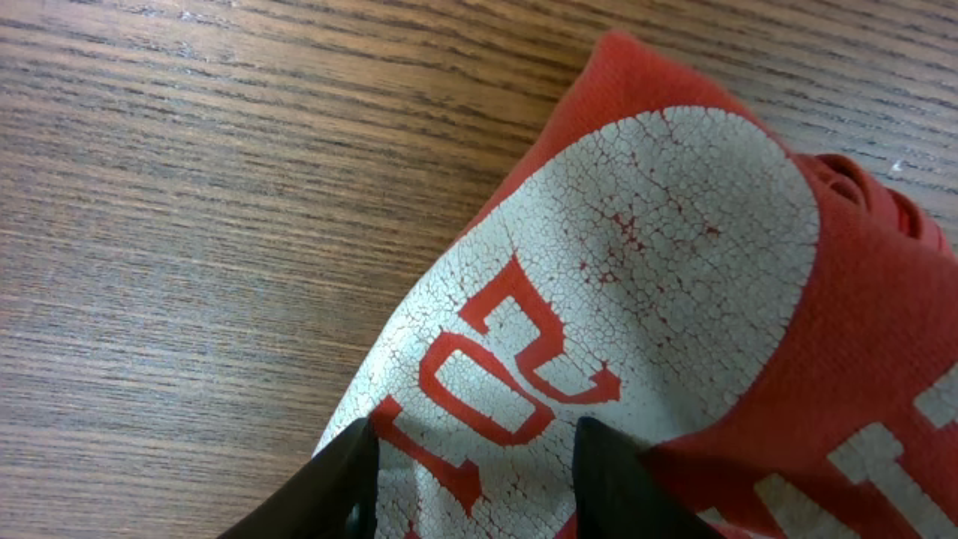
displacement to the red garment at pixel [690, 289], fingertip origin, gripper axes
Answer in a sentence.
For the jaws to reach the red garment, they need to travel 34 mm to the right, 36 mm up and 4 mm back.

